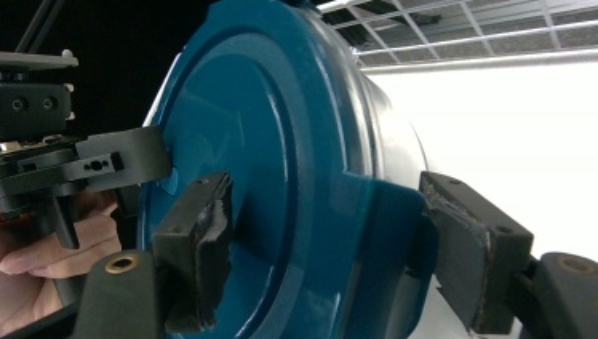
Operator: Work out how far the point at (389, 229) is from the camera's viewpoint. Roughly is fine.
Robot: 0.07 metres
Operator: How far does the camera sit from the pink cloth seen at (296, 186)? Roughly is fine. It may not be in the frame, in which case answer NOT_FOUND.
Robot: NOT_FOUND
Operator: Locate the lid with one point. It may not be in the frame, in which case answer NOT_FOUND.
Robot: (277, 146)
